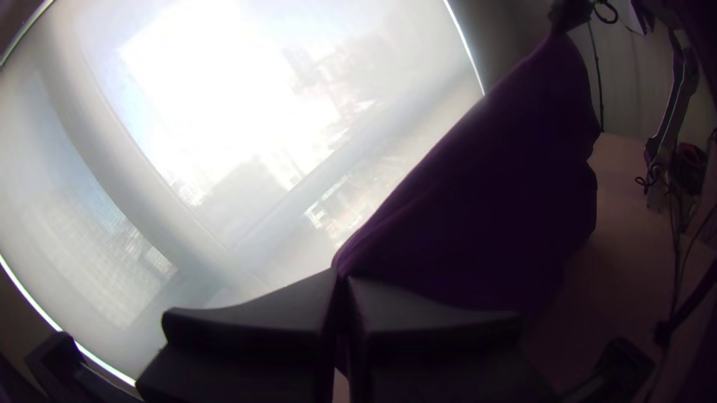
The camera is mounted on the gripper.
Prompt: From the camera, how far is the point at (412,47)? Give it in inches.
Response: ~30.9 in.

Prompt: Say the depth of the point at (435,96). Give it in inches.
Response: ~34.7 in.

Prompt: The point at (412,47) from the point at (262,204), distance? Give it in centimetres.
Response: ~75.4 cm.

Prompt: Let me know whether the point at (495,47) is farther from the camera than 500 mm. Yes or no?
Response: Yes.

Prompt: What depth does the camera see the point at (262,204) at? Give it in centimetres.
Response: ~64.2 cm.

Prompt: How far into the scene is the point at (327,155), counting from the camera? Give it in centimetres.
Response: ~71.2 cm.

